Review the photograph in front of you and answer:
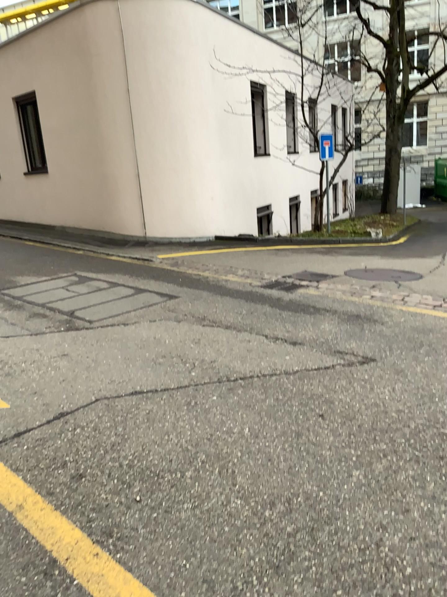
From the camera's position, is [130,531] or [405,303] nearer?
[130,531]

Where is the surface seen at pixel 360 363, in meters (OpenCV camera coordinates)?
(1.02, 0.53, 3.68)

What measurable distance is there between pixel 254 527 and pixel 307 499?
0.30 m

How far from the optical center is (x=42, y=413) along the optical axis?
3.12 m

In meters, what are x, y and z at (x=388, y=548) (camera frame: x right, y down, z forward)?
(0.65, 1.00, 1.94)

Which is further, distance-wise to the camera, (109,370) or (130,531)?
(109,370)

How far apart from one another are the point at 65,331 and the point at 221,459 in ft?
8.27

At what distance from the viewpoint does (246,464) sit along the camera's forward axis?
2.51m

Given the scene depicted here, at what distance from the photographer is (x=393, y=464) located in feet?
8.09

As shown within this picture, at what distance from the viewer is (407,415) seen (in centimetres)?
293

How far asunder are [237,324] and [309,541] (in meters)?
2.69

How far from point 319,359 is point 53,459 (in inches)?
80.1

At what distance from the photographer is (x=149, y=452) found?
2.64 meters

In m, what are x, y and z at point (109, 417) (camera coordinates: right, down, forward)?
(-0.69, 0.76, 3.03)

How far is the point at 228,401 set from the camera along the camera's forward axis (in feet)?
10.4

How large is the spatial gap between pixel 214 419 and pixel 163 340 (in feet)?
4.62

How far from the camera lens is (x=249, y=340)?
419cm

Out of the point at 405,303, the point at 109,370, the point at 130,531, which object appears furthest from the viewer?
the point at 405,303

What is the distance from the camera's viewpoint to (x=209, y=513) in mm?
2172

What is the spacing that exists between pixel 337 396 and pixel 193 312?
207 centimetres

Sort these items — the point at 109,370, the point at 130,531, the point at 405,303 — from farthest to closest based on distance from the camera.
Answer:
the point at 405,303
the point at 109,370
the point at 130,531

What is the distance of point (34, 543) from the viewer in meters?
2.03
